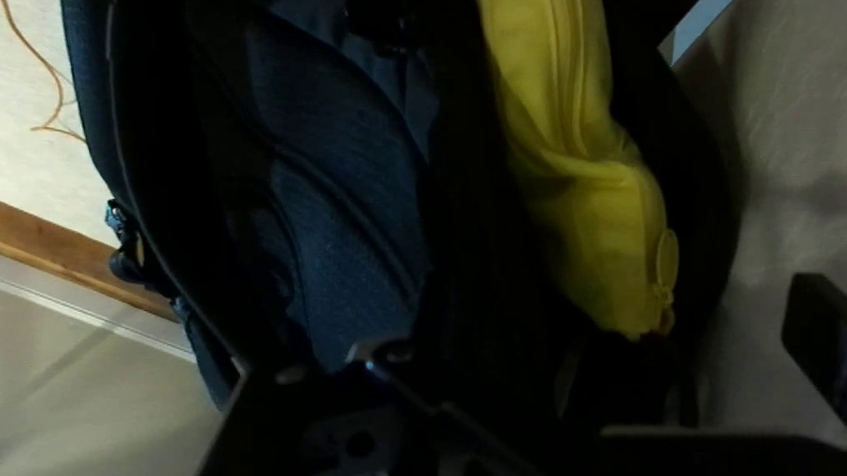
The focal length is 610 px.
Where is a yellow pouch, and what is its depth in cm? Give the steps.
Position in the image: (569, 140)
Edges: (507, 159), (619, 125)
Size in the image = sqrt((619 - 507)**2 + (159 - 125)**2) = 117 px
Actual size ~ 5.1 cm
Depth = focal length * actual size / size in the image = 610 * 5.1 / 117 = 26.6 cm
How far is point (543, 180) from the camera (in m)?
0.25
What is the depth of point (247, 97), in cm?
35.9
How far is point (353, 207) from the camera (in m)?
0.32
